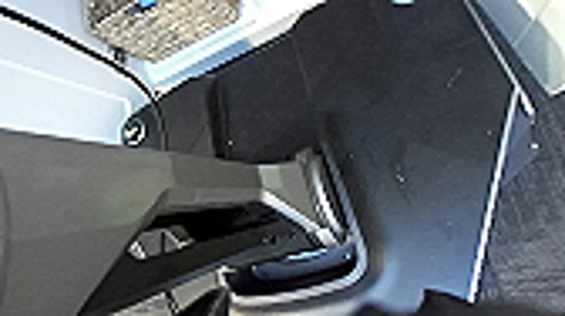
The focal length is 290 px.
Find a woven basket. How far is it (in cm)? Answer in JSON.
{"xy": [153, 31], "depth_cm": 71.0}
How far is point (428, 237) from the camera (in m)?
0.343
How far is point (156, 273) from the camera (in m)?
0.148
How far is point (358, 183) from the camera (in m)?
0.390
